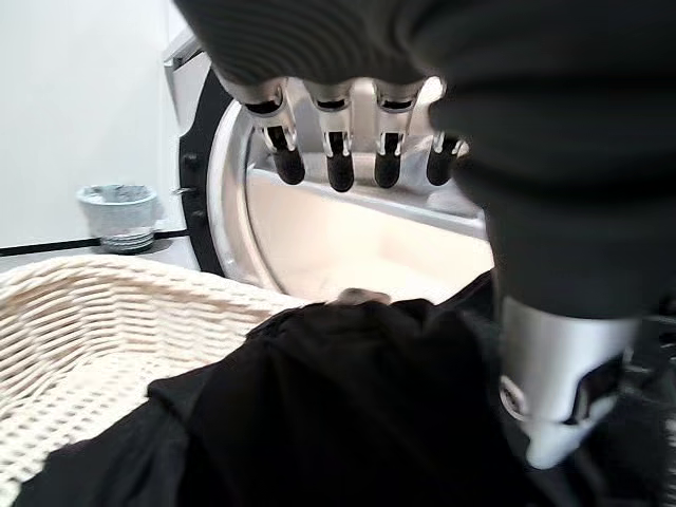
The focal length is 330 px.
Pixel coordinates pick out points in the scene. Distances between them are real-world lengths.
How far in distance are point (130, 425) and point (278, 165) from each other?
12.1 cm

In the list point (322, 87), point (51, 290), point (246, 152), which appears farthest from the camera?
point (246, 152)

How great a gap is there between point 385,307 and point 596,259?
6.5 cm

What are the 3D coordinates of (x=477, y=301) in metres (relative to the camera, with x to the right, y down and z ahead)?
(0.057, 0.012, 0.141)

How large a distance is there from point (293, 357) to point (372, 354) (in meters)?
0.025

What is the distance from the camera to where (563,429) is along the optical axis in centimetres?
7.0

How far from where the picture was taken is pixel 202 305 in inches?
8.19

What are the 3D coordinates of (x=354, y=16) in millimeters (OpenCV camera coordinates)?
(2, -49, 62)

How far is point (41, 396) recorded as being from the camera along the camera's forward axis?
0.171 metres

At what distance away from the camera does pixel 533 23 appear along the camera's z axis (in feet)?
0.141

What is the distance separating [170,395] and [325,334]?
5.0 cm

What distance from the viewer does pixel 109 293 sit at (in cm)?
21.0

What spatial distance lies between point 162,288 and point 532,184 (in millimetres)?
215

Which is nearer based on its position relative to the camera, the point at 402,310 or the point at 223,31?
the point at 223,31

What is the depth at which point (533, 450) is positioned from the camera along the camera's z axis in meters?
0.075

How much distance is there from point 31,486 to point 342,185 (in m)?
0.162

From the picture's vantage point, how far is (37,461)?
0.143m

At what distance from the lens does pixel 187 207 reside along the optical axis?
1.348ft

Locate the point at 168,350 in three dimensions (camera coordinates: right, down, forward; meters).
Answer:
(-0.114, 0.050, 0.213)

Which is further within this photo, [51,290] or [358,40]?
[51,290]

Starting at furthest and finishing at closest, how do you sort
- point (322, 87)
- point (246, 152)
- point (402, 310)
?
1. point (246, 152)
2. point (402, 310)
3. point (322, 87)

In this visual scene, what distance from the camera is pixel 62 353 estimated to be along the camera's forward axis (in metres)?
0.194

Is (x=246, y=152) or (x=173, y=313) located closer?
(x=173, y=313)
